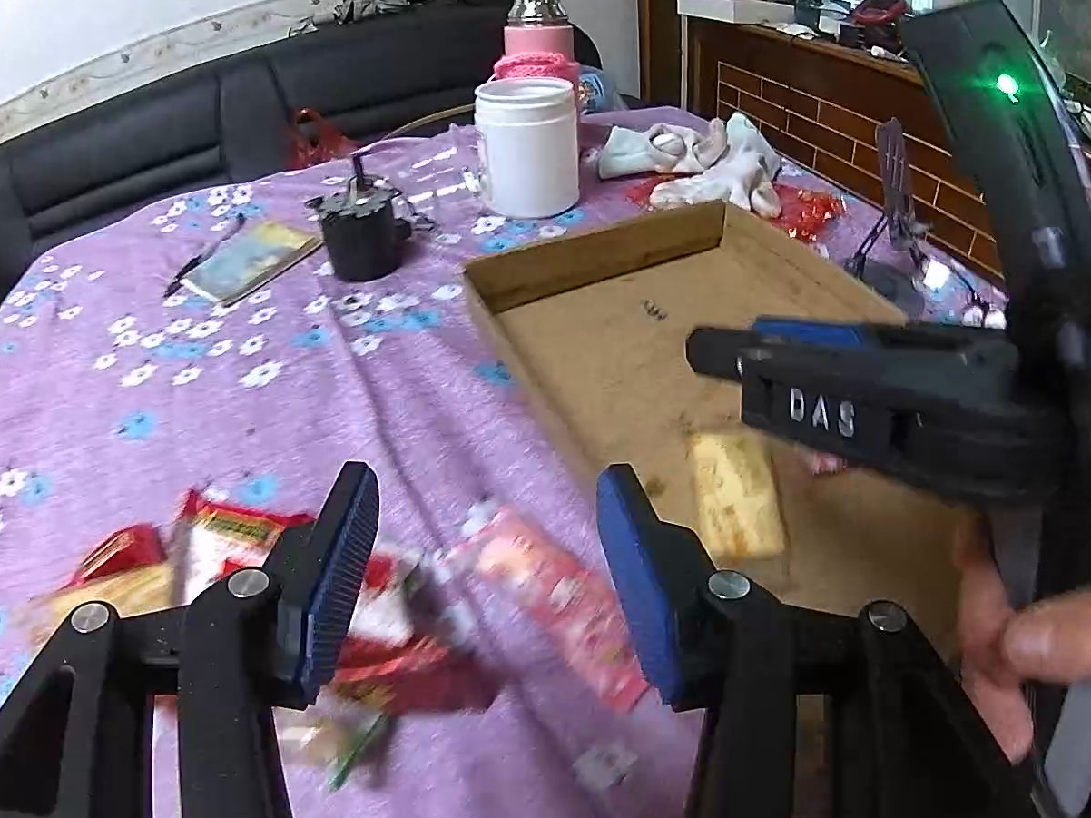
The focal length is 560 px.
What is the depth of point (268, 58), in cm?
127.0
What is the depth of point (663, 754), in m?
0.143
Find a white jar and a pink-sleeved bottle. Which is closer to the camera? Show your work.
White jar: pixel (522, 115), depth ≈ 41.2 cm
Pink-sleeved bottle: pixel (537, 25), depth ≈ 47.7 cm
Comparison: 41.2 < 47.7
Closer to the camera: white jar
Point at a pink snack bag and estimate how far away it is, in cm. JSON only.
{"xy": [506, 550], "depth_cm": 20.0}
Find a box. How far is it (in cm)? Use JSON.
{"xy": [587, 320], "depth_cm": 33.3}
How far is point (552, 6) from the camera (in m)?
0.476
